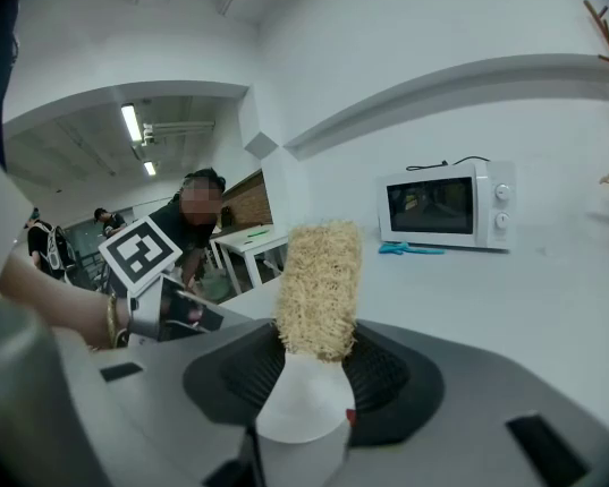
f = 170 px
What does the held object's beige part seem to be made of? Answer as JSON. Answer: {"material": "shaggy fabric or fibre"}
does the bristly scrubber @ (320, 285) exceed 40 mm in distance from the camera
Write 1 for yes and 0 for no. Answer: 1
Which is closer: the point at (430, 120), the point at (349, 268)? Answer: The point at (349, 268)
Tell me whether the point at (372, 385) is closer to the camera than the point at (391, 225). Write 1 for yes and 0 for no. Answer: 1
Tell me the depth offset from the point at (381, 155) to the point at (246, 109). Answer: 396 mm
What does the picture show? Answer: A gripper's view of a fuzzy beige brush-like object held in front of a white surface with a microwave, with people in the background.
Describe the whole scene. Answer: A gripper holds a shaggy, beige, brush-like object upright in front of a white surface, with a white microwave and a blue item near the wall. On the left, a person in dark clothing leans forward near a black-and-white square marker. Other people, white tables and ceiling lights are visible in the room behind.
